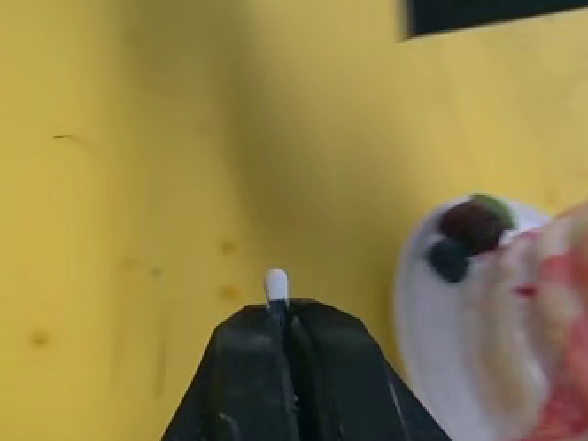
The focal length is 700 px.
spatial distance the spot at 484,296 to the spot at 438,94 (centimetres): 11.5
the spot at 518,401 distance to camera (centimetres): 19.6
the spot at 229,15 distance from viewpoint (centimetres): 25.6
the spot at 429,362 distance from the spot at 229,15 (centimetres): 14.2
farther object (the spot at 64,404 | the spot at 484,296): spot at 484,296
